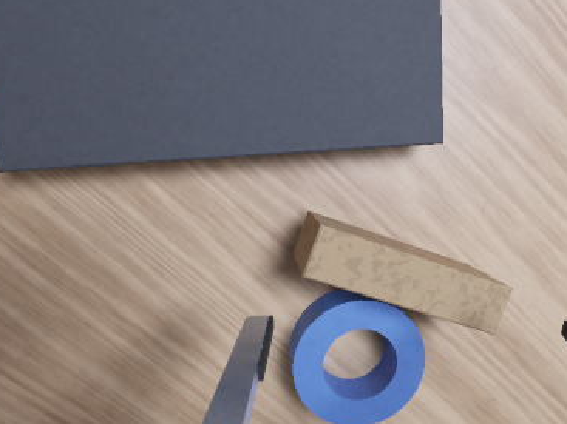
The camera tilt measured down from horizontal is 82 deg.
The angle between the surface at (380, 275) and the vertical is 90 deg.
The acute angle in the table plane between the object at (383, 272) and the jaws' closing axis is 19 deg.
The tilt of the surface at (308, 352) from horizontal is 0 deg.
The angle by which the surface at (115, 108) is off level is 0 deg.
